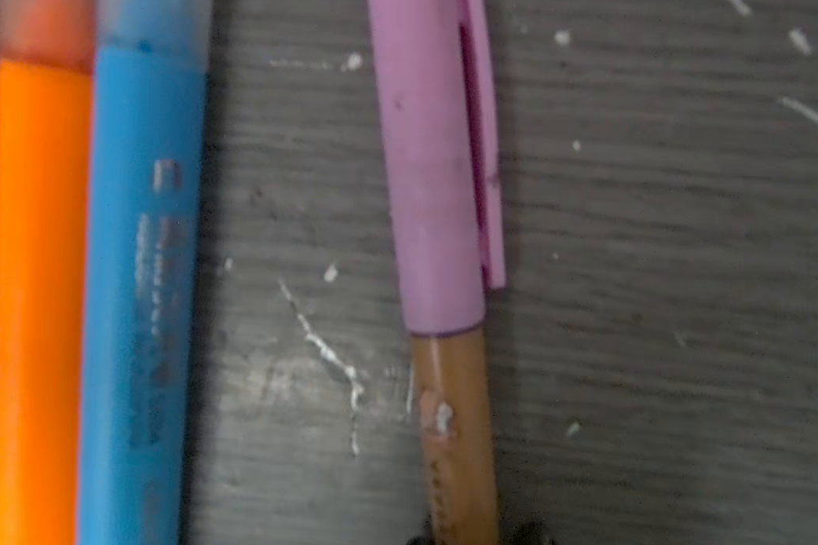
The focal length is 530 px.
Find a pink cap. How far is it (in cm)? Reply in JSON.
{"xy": [432, 49], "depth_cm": 7.6}
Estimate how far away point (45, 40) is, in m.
0.080
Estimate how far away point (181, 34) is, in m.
0.082
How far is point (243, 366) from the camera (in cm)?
9.7
